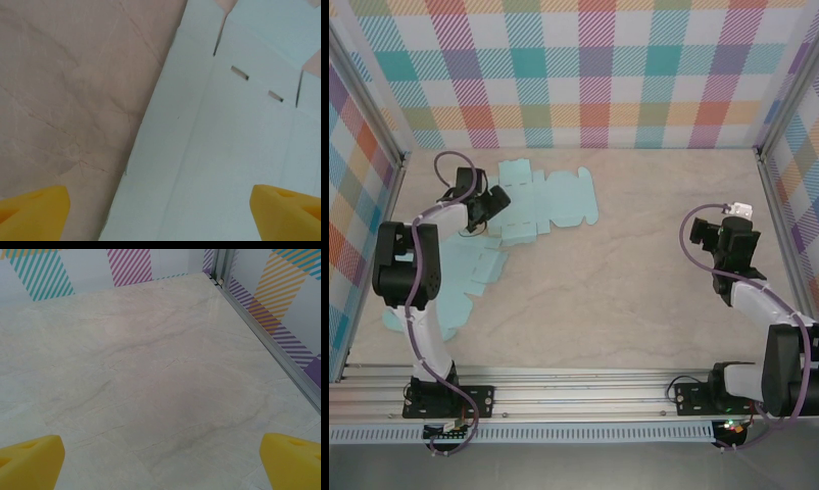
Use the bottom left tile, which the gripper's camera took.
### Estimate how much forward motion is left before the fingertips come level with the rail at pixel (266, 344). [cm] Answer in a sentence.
Depth-wise, along the approach, the rail at pixel (266, 344) lies in front of the fingers by 25 centimetres.

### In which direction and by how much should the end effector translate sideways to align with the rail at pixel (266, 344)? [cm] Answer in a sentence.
To be in line with the rail at pixel (266, 344), the fingertips should slide 18 centimetres right.

